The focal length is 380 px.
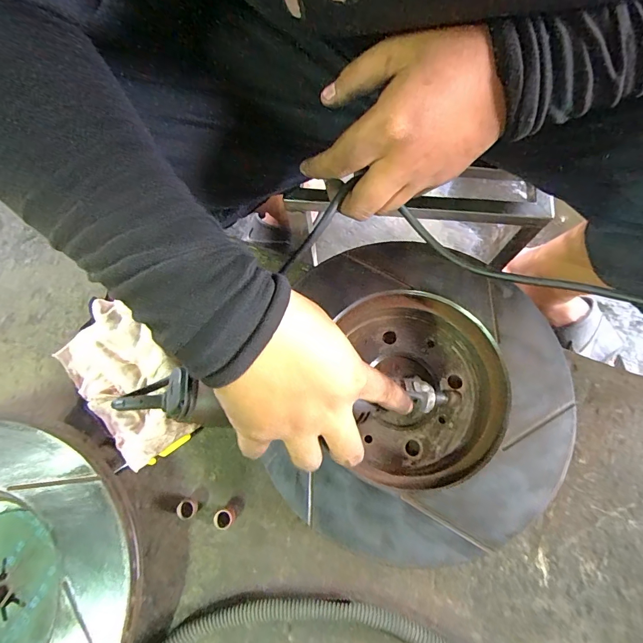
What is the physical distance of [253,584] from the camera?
306 mm

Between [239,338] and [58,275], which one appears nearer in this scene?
[239,338]

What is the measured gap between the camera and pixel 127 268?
6.92 inches

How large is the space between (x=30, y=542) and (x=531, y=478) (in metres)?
0.402

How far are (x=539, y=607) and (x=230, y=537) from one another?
24.9cm

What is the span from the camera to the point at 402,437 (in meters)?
0.329

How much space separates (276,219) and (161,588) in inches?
18.03

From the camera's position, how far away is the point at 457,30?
195mm

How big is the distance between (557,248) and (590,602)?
1.182 ft

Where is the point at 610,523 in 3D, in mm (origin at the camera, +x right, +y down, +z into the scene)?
(236, 165, 310)

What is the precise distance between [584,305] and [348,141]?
0.468 metres

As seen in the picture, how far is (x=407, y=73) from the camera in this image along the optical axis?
0.202 m

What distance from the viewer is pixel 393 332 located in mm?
359

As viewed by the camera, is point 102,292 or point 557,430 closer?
point 557,430

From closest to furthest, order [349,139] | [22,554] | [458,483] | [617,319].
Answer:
[349,139] → [458,483] → [22,554] → [617,319]

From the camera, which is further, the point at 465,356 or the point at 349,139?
the point at 465,356

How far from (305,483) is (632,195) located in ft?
1.073

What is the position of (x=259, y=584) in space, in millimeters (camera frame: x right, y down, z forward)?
(-50, 212, 306)

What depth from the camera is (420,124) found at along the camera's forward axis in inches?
8.12

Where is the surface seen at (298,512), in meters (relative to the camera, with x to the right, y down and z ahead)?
(-0.017, 0.141, 0.281)

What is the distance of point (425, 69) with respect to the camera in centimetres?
19.9

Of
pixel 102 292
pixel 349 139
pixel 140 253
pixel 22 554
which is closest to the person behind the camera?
pixel 140 253

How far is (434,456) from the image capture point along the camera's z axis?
0.323 metres
